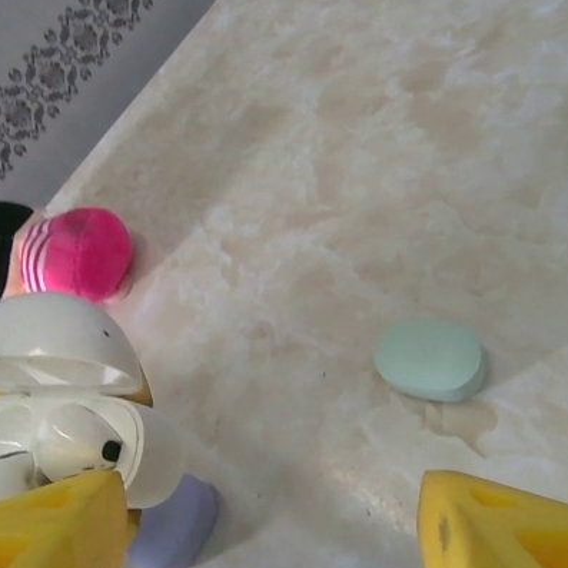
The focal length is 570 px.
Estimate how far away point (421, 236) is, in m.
0.373
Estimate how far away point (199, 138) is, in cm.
55.6
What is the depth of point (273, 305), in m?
0.404
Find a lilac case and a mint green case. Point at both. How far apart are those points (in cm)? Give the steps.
Lilac case: pixel (170, 522), depth ≈ 32.4 cm
Mint green case: pixel (428, 358), depth ≈ 30.1 cm
Offset in the image plane ≈ 17.3 cm
Depth offset = 32.4 − 30.1 = 2.3 cm
Total distance = √(offset in the image plane² + depth offset²) = √(17.3² + 2.3²) = 17.5 cm
